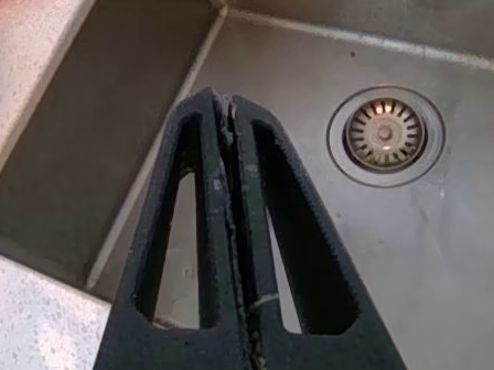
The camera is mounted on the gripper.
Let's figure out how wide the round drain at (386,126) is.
roughly 11.1 cm

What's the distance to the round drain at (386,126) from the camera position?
Roughly 71.6 cm from the viewpoint.

